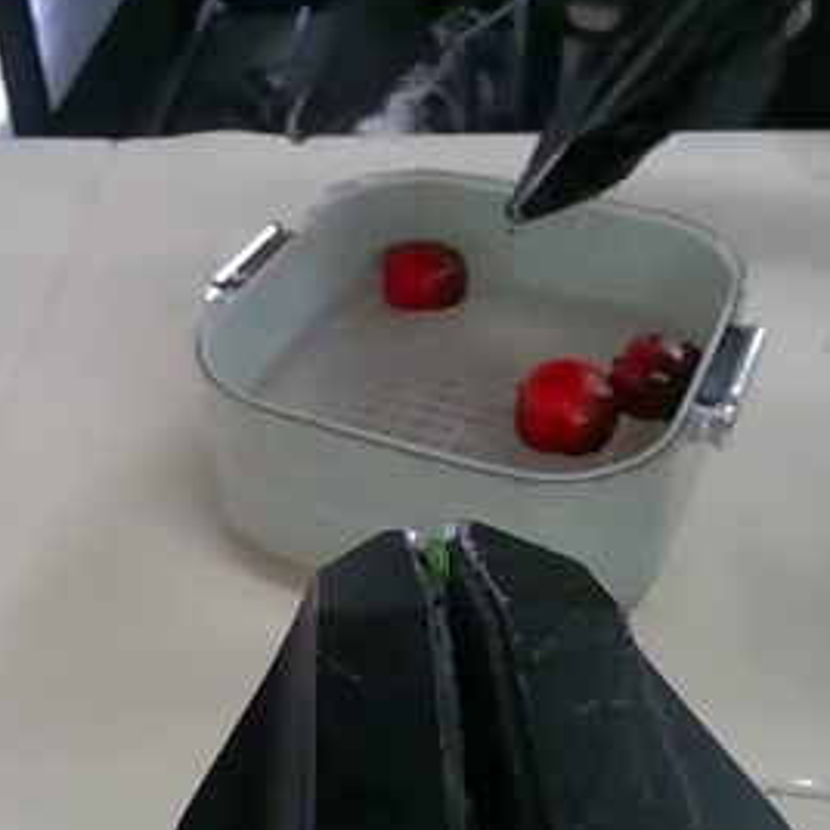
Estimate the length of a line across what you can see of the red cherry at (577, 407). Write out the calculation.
Real size ≈ 2.9 cm
Edge pixels: (518, 407), (614, 407)
Size in the image = 614 − 518 = 96 px
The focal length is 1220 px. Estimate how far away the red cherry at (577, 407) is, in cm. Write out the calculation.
Distance = focal length × real size ÷ size in the image = 1220 × 2.9 ÷ 96 = 36.9 cm
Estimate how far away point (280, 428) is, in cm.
33.8
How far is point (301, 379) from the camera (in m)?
0.419
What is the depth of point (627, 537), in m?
0.337
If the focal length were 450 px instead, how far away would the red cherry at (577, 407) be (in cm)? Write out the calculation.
Distance = focal length × real size ÷ size in the image = 450 × 2.9 ÷ 96 = 13.6 cm
